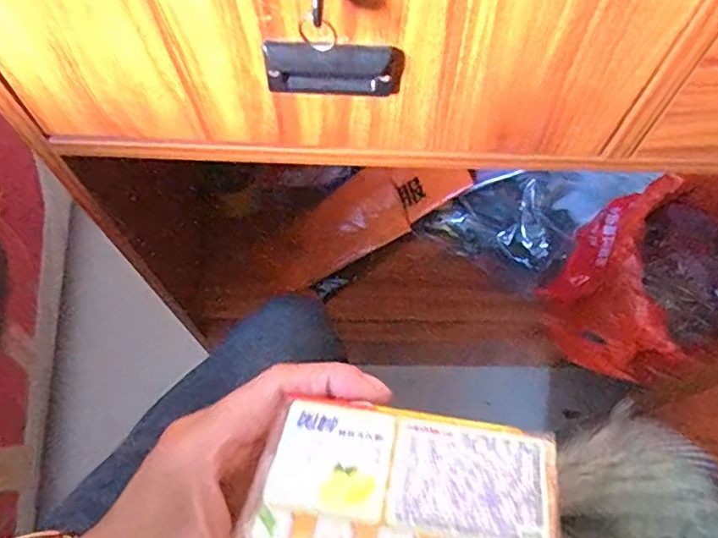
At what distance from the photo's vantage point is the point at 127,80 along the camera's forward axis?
15.00 inches

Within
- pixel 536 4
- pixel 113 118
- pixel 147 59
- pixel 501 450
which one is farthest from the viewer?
pixel 113 118

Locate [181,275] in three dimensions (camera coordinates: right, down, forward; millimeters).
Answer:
(-283, 10, 928)

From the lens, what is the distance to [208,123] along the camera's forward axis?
0.41m

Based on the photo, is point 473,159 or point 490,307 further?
point 490,307

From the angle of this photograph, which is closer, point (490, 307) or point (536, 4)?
point (536, 4)

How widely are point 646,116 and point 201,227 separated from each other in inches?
26.25

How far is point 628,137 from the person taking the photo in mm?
425

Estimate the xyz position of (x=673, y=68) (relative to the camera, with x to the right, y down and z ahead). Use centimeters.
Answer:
(19.8, -12.6, 36.0)

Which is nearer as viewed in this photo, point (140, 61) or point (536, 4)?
point (536, 4)

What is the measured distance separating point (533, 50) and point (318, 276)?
568 mm

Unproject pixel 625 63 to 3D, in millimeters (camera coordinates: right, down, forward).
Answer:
(167, -129, 359)

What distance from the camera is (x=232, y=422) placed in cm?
23.4

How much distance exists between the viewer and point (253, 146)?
1.428 ft

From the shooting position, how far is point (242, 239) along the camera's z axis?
0.95 metres

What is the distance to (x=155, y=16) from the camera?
0.33 meters

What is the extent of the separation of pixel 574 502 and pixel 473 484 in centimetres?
5.8

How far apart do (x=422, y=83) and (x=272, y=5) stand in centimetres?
10.7

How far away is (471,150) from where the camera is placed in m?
0.43

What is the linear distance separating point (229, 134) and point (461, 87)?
0.17 meters

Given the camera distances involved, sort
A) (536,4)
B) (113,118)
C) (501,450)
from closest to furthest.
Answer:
(501,450) < (536,4) < (113,118)

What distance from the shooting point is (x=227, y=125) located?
41.4 cm

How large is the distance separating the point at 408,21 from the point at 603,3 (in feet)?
0.35
